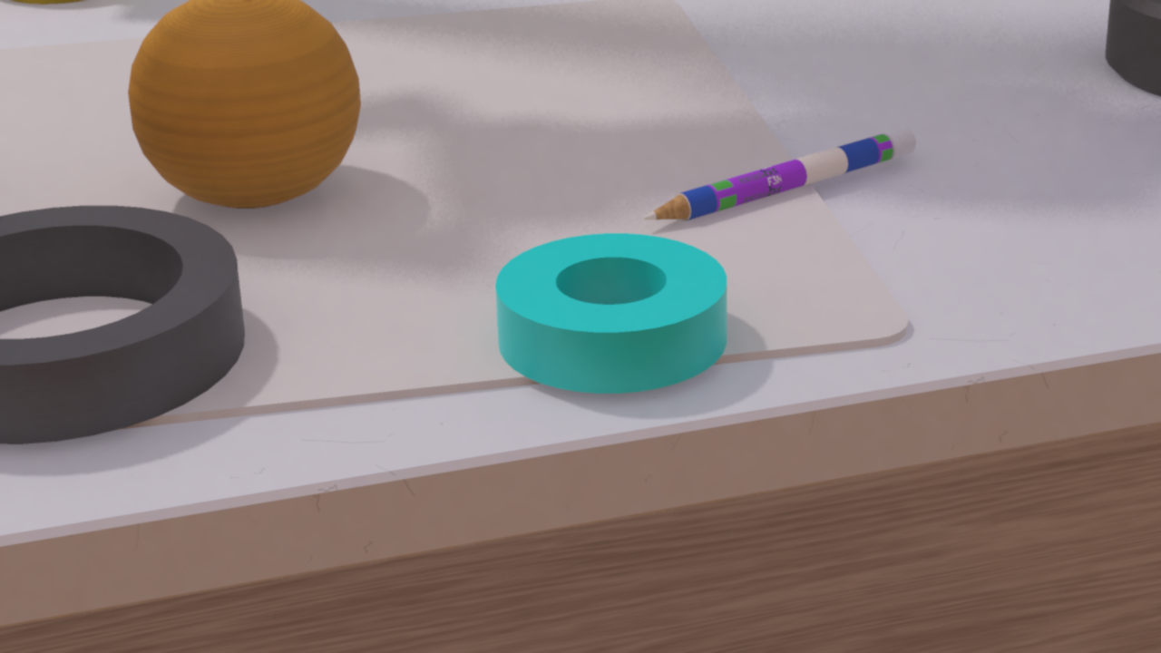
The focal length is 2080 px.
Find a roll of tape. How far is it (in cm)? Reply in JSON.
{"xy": [611, 335], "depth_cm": 56.8}
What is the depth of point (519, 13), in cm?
88.1
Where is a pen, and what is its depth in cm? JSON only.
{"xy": [786, 176], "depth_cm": 69.5}
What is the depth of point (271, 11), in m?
0.671
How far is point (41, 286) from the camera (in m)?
0.637
